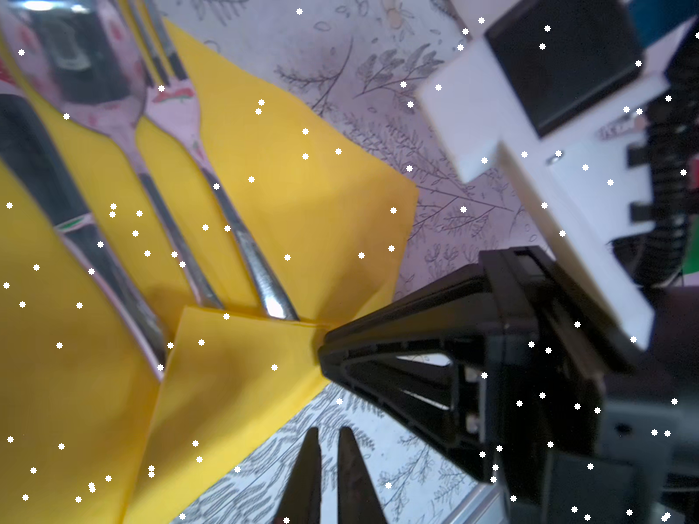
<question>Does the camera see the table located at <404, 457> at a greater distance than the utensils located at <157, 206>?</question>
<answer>yes</answer>
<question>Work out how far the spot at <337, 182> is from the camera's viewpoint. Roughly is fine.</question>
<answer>approximately 0.15m</answer>
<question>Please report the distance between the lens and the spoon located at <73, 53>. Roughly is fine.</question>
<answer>approximately 0.09m</answer>
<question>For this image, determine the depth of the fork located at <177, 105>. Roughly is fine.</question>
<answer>approximately 0.12m</answer>
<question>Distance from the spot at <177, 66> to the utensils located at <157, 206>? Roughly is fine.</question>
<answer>approximately 0.05m</answer>
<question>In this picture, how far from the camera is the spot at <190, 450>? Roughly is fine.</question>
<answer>approximately 0.11m</answer>
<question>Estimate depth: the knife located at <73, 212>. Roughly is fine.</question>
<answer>approximately 0.10m</answer>
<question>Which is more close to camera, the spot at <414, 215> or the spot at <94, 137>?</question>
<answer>the spot at <94, 137></answer>
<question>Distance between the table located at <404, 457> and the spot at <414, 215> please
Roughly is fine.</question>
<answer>approximately 0.14m</answer>
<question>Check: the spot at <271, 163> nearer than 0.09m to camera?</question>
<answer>no</answer>
